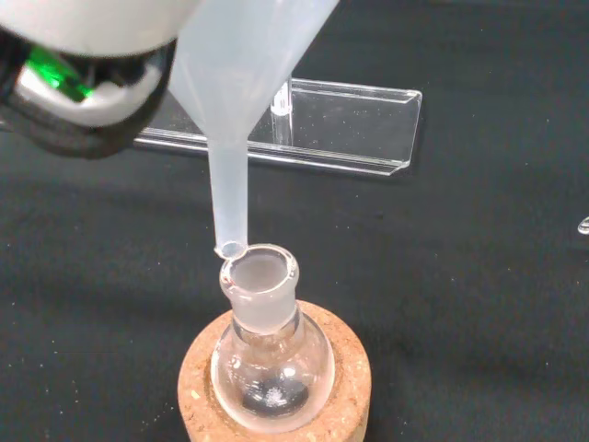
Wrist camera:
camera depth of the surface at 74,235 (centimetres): 34
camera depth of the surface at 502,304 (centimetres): 29
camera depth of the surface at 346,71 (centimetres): 48
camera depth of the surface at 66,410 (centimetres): 26
